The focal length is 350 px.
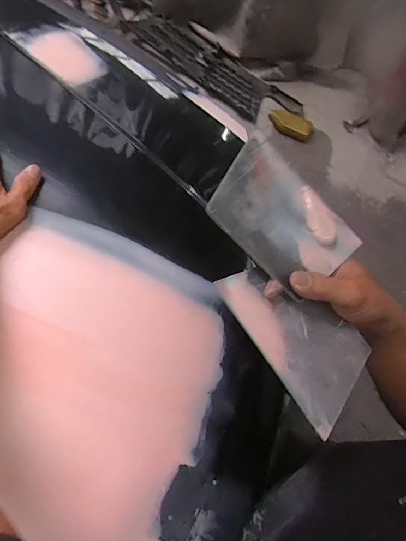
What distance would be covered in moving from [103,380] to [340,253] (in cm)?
27.2

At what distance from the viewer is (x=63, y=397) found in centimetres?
36.2

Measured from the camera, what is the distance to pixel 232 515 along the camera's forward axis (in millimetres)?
382

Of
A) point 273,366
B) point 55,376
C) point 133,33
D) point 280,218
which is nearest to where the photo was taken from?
point 273,366

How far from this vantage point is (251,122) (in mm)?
1795

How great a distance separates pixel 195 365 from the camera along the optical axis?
399 millimetres

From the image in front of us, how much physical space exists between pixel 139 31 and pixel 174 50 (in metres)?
0.232

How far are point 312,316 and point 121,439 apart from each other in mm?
231

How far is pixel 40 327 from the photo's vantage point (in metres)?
0.371

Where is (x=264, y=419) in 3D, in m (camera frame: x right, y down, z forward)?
(0.075, 0.180, 0.427)

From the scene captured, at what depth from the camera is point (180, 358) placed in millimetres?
398

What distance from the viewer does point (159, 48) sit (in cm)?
189.0

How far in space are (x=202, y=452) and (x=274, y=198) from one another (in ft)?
0.893

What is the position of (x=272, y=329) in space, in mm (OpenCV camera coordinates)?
(57, 49, 292)

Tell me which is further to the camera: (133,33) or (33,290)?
(133,33)

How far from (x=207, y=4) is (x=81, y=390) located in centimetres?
197.2

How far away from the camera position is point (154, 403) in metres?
0.380

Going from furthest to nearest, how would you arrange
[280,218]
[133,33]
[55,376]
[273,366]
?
[133,33] → [55,376] → [280,218] → [273,366]

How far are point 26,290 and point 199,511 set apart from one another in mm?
292

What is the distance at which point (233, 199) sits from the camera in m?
0.298

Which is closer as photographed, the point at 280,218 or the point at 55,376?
the point at 280,218

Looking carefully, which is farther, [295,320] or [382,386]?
[382,386]

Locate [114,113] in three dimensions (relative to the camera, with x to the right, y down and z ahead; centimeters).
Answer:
(-27.1, -48.0, 108.0)
